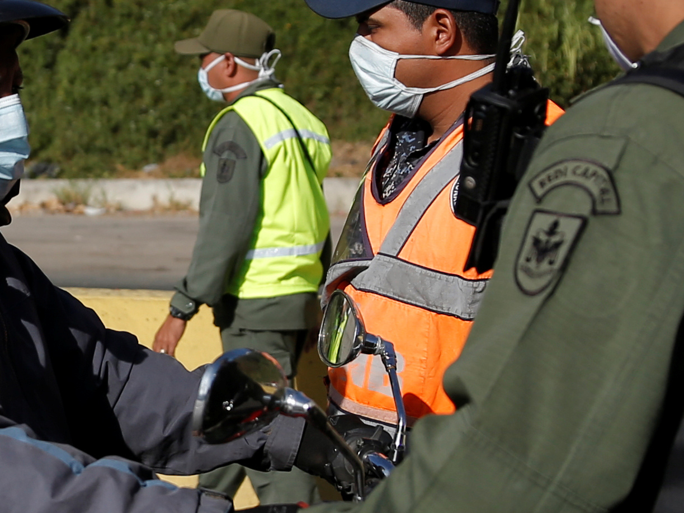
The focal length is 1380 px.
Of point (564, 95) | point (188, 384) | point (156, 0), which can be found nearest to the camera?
point (188, 384)

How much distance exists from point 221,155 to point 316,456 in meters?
3.84

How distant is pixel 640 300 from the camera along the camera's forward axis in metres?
1.59

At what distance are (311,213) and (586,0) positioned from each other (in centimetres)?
1275

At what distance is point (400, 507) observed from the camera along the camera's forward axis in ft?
5.43

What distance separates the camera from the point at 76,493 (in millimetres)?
1903

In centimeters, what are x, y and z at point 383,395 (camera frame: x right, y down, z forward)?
(10, 35, 349)

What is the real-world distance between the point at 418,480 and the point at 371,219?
2115 mm

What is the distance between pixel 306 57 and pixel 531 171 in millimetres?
19111

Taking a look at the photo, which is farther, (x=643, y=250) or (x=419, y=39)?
(x=419, y=39)

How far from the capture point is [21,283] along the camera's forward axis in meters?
2.58

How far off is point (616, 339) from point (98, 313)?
513 cm

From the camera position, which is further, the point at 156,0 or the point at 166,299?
the point at 156,0

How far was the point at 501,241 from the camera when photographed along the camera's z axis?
1.73 meters

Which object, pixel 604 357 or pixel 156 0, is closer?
pixel 604 357

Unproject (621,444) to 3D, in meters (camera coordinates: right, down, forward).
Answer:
(0.31, 0.21, 1.59)

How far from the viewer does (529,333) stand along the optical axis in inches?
63.5

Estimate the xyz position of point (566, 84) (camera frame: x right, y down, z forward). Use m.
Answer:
(2.75, -2.12, 17.70)

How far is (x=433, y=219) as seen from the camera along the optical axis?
3.41 meters

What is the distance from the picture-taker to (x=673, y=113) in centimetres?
165

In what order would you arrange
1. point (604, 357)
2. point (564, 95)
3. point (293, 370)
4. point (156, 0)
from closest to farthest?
point (604, 357) → point (293, 370) → point (564, 95) → point (156, 0)

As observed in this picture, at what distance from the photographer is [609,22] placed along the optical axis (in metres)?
1.98

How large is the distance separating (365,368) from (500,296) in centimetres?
190
